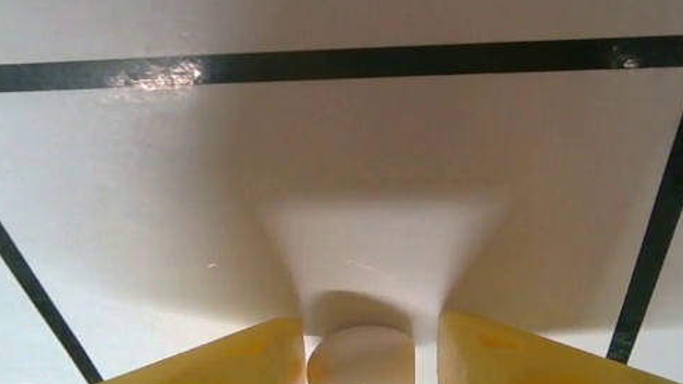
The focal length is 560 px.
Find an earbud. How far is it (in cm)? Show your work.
Pixel: (362, 366)
Opposite edges: (308, 381), (414, 381)
Size in pixels = 414 − 308 = 106 px
Physical size ≈ 1.7 cm
Depth = focal length × physical size / size in pixels = 560 × 1.7 / 106 = 9.0 cm
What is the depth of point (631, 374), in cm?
6.7
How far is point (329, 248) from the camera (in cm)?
8.5
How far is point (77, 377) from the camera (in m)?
0.114
